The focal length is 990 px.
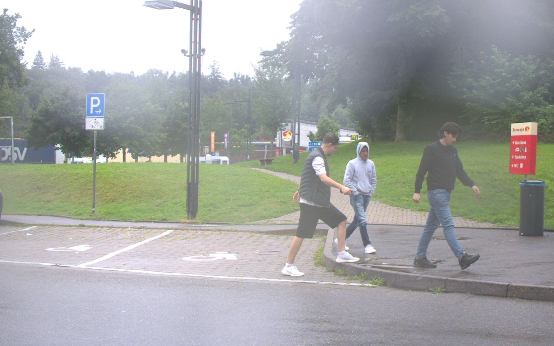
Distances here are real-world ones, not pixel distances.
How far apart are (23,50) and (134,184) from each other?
2873 centimetres

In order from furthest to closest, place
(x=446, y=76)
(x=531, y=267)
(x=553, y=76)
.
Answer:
(x=446, y=76)
(x=553, y=76)
(x=531, y=267)

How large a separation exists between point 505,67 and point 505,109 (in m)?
1.78

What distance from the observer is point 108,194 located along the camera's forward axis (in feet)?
93.5

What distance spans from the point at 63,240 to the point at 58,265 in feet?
15.4

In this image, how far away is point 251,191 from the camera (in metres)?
26.4

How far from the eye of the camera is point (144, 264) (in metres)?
14.9

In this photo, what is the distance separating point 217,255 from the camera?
16257 mm

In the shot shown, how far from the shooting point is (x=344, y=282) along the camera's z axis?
41.4 feet

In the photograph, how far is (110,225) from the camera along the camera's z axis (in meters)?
22.3

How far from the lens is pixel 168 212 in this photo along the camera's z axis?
25228 millimetres

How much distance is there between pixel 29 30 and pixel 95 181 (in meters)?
27.3

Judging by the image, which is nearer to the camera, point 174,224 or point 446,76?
point 174,224

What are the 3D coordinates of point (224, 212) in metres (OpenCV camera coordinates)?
(-1.25, 1.05, 24.24)

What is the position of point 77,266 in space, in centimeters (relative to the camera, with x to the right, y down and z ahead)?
(-298, 145, 1489)

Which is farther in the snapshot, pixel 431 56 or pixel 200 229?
pixel 431 56

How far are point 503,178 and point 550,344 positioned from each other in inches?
837

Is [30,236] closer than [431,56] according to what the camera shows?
Yes

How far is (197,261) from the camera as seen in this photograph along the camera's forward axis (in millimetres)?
15434

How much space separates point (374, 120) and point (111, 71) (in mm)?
30062

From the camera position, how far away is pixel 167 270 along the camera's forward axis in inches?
566

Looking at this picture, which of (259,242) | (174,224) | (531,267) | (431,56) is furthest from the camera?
(431,56)

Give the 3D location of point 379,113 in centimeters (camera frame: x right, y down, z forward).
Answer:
(537, -285, 5077)
